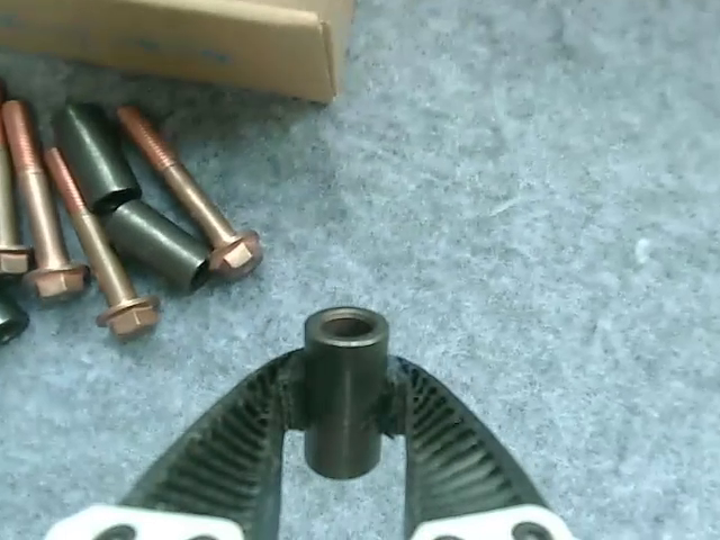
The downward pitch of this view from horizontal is 87°.
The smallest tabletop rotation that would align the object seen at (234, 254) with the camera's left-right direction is 56°.
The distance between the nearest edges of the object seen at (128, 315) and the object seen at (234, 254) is 2.3 cm.
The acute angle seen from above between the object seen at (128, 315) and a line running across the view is 55°.
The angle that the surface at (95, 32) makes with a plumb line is 0°.
